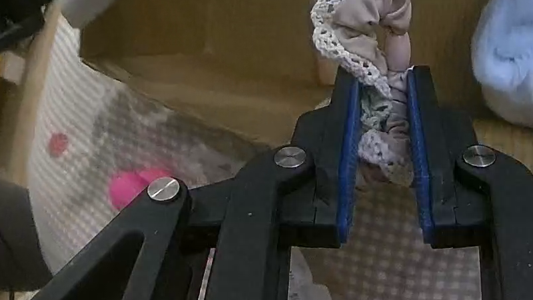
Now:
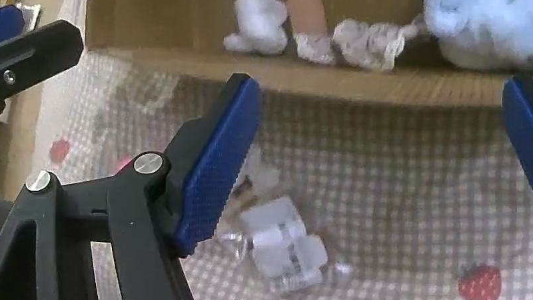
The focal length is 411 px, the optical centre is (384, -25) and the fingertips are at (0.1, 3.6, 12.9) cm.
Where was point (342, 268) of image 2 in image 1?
out of view
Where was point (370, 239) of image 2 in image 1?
[381, 291]
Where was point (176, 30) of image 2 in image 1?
[188, 36]
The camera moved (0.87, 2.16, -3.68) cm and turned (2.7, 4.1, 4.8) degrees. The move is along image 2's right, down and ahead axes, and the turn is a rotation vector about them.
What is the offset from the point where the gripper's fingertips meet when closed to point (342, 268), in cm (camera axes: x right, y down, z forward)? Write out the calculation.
In image 1: out of view, so can't triangulate
Depth by eye ≈ 18.0 cm
Right of the camera ≈ -2.3 cm
Down from the camera ≈ 15.8 cm
From the fingertips = (right, down, depth) − fingertips = (-2.3, 15.8, 18.0) − (0.1, 3.6, 12.9) = (-2.4, 12.2, 5.1) cm
Between the fingers? no
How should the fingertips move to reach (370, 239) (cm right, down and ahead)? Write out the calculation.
In image 1: (381, 291)
Lens distortion: too large to triangulate
Depth by eye ≈ 18.6 cm
Right of the camera ≈ -0.8 cm
Down from the camera ≈ 14.0 cm
From the fingertips = (right, down, depth) − fingertips = (-0.8, 14.0, 18.6) − (0.1, 3.6, 12.9) = (-0.9, 10.4, 5.7) cm
Between the fingers? no
